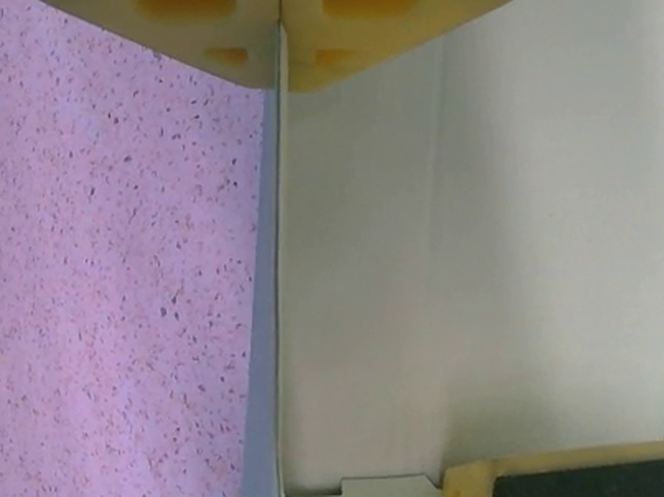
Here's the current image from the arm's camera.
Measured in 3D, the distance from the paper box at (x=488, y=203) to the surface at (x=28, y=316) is 28.3 cm.
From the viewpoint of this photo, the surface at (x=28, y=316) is 34.3 cm away.
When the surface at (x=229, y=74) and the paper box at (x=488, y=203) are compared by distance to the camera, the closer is the surface at (x=229, y=74).
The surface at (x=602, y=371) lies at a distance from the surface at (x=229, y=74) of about 11.4 cm.
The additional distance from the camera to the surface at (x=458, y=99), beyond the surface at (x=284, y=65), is 7.1 cm.
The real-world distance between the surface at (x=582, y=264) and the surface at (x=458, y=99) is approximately 4.7 cm.
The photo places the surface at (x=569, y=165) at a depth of 15.1 cm.
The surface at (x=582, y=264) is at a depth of 15.1 cm.
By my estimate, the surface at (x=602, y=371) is 15.2 cm from the camera.
